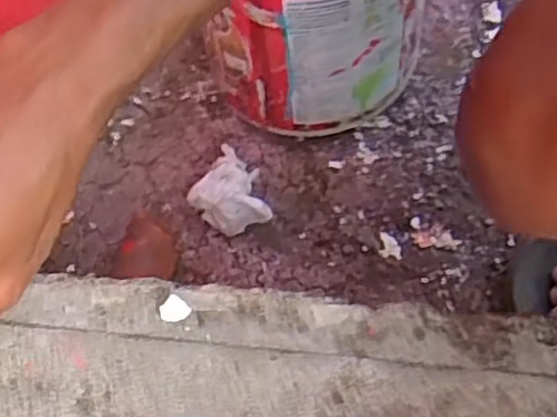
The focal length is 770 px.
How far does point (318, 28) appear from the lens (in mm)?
524

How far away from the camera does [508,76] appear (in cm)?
24.0

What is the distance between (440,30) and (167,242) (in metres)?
0.32

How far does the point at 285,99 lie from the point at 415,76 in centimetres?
14.4

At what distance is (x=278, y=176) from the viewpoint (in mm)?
636

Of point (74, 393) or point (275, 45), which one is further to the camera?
point (275, 45)

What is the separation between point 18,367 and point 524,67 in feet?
0.72

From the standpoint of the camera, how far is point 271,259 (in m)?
0.60

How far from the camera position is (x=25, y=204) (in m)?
0.24

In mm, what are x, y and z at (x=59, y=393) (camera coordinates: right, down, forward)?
(-89, 75, 303)

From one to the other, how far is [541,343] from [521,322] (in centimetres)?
1.2

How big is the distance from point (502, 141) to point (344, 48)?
0.31 meters

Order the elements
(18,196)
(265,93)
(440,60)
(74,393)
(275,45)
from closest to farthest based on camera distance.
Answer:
1. (18,196)
2. (74,393)
3. (275,45)
4. (265,93)
5. (440,60)

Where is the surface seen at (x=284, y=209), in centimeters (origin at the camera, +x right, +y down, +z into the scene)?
(0.4, 0.1, 62.9)

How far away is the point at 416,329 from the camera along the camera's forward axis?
0.33 m

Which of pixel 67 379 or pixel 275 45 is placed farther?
pixel 275 45

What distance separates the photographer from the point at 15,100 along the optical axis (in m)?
0.25

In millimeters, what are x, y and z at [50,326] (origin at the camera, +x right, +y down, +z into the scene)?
(-97, 50, 317)

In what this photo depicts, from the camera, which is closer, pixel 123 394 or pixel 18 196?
pixel 18 196

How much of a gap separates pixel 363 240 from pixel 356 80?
0.408 feet

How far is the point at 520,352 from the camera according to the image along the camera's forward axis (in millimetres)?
324

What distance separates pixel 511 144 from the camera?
0.801 feet

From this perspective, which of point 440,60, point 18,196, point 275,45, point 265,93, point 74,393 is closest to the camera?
point 18,196
